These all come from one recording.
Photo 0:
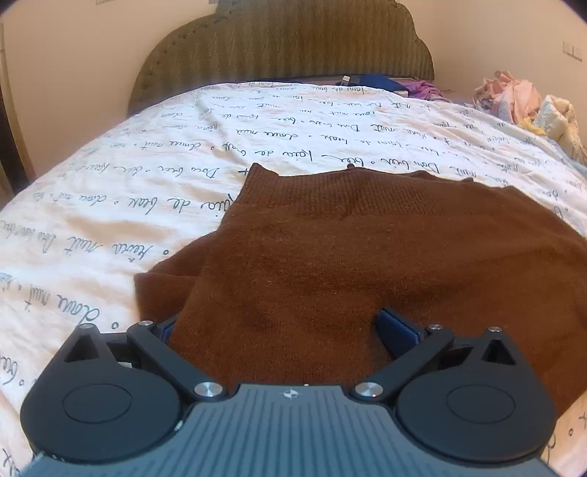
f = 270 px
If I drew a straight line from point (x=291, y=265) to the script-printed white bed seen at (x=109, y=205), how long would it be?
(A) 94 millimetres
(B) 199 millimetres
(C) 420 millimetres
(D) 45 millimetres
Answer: B
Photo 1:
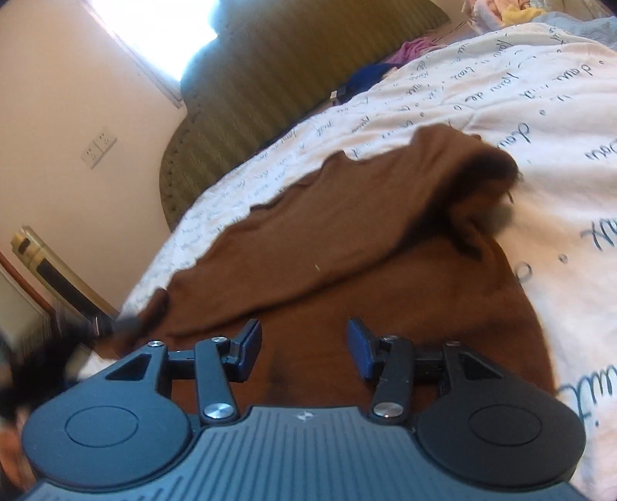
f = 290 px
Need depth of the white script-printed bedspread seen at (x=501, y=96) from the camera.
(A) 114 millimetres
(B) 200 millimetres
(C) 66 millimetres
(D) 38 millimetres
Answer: B
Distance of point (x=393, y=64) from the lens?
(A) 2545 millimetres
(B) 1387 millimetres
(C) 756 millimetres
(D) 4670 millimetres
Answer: C
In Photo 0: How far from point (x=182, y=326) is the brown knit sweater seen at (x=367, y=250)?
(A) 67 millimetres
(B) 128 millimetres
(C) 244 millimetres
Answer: B
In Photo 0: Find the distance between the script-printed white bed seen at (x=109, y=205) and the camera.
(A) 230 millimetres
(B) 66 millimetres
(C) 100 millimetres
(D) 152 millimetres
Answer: A
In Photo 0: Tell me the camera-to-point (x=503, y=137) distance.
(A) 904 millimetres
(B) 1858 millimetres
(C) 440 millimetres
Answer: C
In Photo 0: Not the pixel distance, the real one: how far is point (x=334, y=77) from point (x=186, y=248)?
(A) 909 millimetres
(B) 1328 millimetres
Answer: B
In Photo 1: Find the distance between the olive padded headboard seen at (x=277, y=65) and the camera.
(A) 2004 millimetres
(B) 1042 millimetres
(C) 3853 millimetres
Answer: B
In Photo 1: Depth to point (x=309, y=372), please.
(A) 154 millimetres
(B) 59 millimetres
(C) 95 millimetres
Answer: A
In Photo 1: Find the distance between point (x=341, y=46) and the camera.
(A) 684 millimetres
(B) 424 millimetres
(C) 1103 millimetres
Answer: C
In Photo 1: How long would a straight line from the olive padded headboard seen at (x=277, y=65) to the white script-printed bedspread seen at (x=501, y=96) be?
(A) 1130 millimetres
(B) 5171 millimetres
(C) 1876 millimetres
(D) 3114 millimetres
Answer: A
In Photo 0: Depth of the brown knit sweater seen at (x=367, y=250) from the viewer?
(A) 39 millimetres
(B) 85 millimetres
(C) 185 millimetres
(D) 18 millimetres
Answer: C
